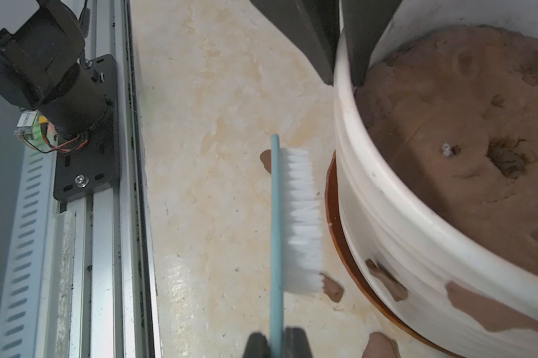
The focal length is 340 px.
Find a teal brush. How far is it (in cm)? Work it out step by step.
Location: (295, 208)
Edges: (270, 273), (321, 274)
Span in the image = √((321 − 270)² + (274 − 273)²) = 51 px
True span ≈ 1.6 cm
Depth = focal length × true span / span in the image = 340 × 1.6 / 51 = 10.7 cm
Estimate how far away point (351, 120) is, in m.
0.129
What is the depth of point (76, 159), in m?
0.376
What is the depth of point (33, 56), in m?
0.310
